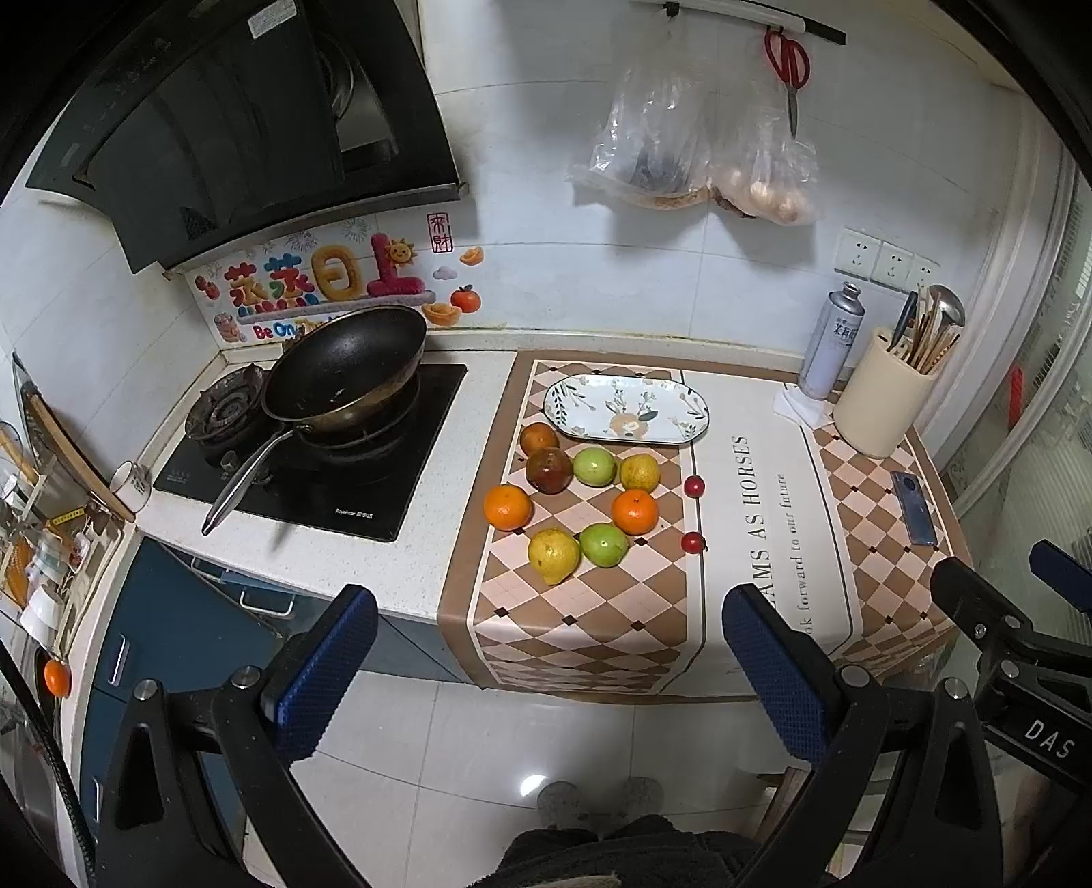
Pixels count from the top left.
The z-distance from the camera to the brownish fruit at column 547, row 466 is 57.8 centimetres.
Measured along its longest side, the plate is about 28.0 centimetres.
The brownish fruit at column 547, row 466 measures 6.5 centimetres across.
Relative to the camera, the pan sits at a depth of 72.0 centimetres.
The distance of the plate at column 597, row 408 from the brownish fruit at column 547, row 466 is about 18.3 centimetres.
